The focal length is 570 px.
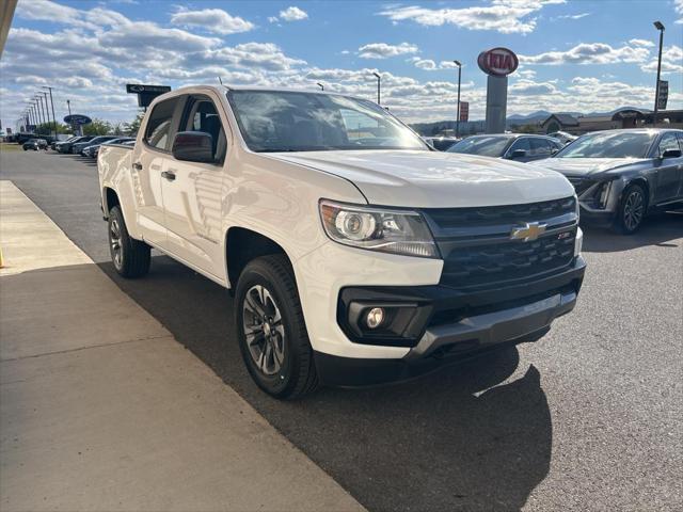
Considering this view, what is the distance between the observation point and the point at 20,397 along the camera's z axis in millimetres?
3385

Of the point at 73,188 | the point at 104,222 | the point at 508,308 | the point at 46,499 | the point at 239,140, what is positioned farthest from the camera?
the point at 73,188

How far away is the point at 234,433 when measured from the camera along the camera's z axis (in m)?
2.99

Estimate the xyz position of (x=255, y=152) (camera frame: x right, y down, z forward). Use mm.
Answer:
(-538, -651, 3566)

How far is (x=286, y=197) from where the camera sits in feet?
10.0

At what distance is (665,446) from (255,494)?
207 cm

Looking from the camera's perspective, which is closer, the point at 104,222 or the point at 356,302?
the point at 356,302

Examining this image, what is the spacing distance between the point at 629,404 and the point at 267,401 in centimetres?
212

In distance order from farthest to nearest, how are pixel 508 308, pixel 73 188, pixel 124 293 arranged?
pixel 73 188 → pixel 124 293 → pixel 508 308

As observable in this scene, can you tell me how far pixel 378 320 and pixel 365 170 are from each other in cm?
86

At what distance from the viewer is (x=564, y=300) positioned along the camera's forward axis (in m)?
3.28

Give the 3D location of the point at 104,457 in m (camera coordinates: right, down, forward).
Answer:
(-1.15, 0.98, 2.77)

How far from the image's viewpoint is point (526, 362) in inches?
155

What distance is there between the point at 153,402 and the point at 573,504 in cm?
228

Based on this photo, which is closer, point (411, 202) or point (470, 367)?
point (411, 202)

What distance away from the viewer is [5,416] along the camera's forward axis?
316 cm

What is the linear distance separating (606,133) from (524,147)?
2.27 meters

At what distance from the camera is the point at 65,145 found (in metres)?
49.7

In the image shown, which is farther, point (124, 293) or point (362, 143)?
point (124, 293)

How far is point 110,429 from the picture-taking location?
9.93 ft

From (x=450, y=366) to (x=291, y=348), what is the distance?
32.6 inches

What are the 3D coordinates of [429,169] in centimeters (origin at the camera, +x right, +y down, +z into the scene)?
(50, -49, 320)

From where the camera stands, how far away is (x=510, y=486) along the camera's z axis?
2582mm
